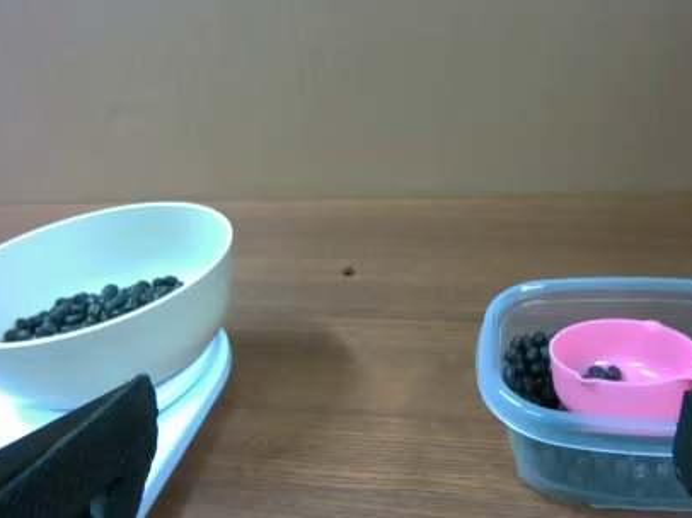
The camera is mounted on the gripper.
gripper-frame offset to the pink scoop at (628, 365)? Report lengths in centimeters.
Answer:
11.2 centimetres to the right, 13.6 centimetres down and 17.3 centimetres forward
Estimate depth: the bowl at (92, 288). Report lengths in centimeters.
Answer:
40.3 centimetres
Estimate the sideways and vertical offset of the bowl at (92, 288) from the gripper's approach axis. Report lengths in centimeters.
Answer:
24.6 centimetres to the left and 14.9 centimetres down
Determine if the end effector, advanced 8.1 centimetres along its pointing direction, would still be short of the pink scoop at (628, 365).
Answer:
yes
